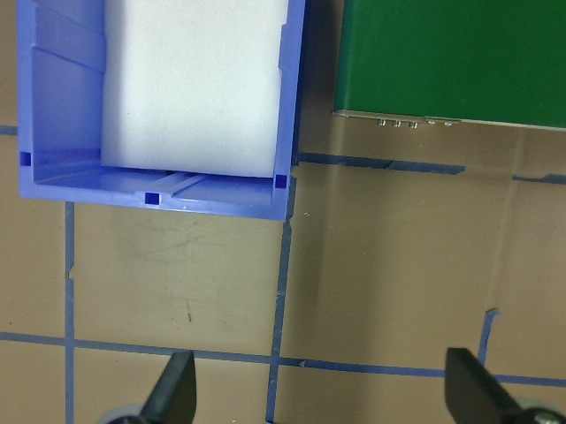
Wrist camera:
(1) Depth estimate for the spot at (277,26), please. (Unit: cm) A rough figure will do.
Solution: 38
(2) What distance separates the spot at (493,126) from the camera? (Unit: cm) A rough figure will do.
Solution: 43
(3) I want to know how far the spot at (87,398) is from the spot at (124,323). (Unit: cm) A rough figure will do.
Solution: 11
